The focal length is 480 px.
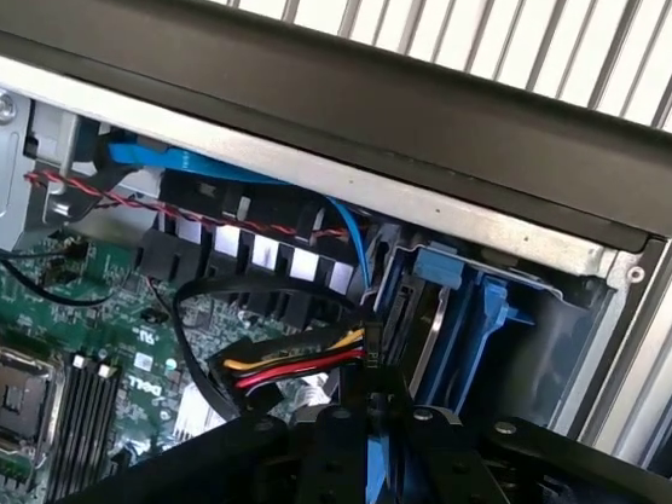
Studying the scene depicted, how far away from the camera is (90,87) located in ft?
0.53

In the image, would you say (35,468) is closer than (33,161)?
No

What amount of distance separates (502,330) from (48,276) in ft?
1.02

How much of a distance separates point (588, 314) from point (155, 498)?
0.14 meters

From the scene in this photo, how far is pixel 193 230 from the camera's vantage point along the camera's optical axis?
24.2 centimetres

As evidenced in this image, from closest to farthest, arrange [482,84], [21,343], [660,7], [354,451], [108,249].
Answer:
[354,451]
[482,84]
[660,7]
[108,249]
[21,343]

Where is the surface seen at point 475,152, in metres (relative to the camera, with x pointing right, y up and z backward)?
(0.042, 0.030, -0.143)

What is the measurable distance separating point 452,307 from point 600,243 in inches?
3.00

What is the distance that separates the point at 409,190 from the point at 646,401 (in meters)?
0.28

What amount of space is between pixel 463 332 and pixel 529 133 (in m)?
0.10

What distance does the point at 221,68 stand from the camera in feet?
0.50

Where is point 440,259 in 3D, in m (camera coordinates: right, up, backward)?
(0.037, -0.003, -0.166)

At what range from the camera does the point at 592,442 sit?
0.33 m

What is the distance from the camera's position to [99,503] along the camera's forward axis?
7.4cm

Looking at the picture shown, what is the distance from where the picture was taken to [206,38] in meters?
0.15

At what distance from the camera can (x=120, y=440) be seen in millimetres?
362

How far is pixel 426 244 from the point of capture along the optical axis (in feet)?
0.55

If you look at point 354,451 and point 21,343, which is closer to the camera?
point 354,451

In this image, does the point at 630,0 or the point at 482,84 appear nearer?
the point at 482,84

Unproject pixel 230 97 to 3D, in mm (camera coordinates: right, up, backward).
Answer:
(-34, 50, -152)

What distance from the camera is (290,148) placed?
15.3 centimetres

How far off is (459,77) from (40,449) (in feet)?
1.35

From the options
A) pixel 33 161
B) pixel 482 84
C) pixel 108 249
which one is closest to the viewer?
pixel 482 84
